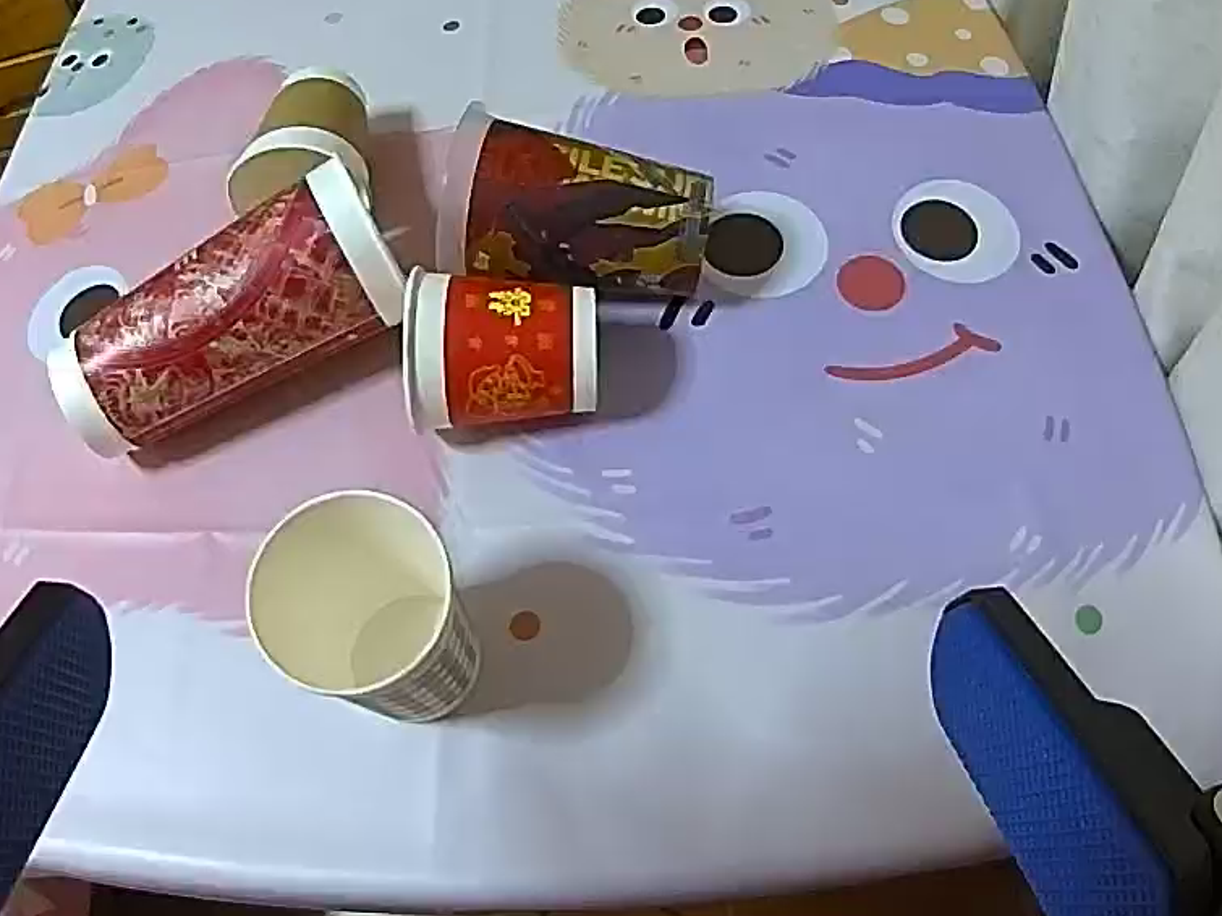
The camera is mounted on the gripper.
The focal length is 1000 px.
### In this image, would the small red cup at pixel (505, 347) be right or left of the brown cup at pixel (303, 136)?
right

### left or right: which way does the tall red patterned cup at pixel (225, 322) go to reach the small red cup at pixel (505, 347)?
right

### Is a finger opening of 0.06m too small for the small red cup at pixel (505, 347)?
yes

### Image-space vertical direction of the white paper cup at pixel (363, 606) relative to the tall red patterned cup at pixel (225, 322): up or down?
down

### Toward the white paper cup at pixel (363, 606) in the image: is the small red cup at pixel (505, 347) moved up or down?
down

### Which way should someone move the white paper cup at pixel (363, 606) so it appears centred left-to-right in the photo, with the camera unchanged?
right

